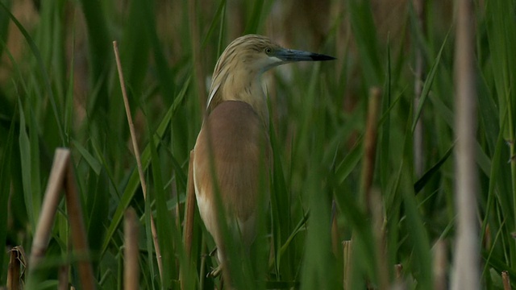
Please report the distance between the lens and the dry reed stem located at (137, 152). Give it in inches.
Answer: 65.3
